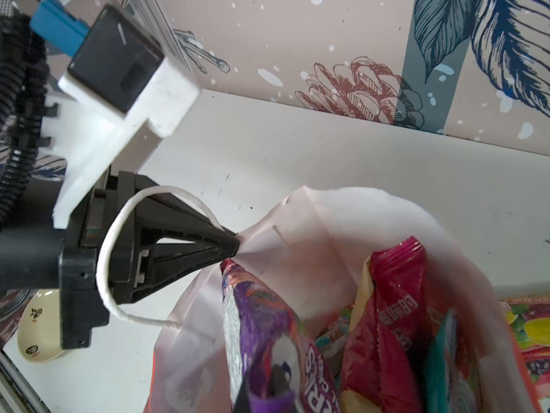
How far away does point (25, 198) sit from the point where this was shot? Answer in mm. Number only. 130
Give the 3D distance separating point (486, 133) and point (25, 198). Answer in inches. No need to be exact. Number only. 25
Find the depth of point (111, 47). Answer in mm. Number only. 108
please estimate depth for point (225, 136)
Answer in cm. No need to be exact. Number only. 66
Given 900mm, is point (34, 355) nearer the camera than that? Yes.
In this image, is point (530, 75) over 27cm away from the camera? Yes.
